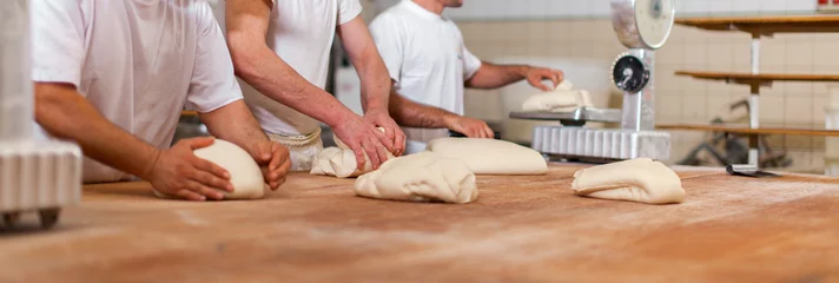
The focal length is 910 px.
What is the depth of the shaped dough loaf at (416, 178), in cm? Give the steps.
Edge pixels: (354, 183), (477, 189)
True size: about 22.0 cm
Apparent size = sqrt((477 - 354)^2 + (189 - 183)^2) = 123 px
Distance from the camera = focal length * true size / apparent size = 910 * 22.0 / 123 = 162.8 cm
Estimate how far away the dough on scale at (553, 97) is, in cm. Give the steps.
Edge pixels: (521, 105), (593, 105)
True size: about 24.5 cm
Apparent size = 593 - 521 = 72 px
Distance from the camera = focal length * true size / apparent size = 910 * 24.5 / 72 = 309.7 cm
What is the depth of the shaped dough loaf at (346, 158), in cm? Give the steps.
Edge pixels: (322, 149), (394, 157)
True size: about 17.0 cm
Apparent size = sqrt((394 - 322)^2 + (157 - 149)^2) = 72 px
Distance from the camera = focal length * true size / apparent size = 910 * 17.0 / 72 = 214.9 cm
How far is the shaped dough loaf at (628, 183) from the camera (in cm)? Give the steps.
Edge pixels: (572, 180), (685, 192)
True size: about 22.1 cm
Apparent size = sqrt((685 - 572)^2 + (192 - 180)^2) = 114 px
Distance from the camera = focal length * true size / apparent size = 910 * 22.1 / 114 = 176.4 cm
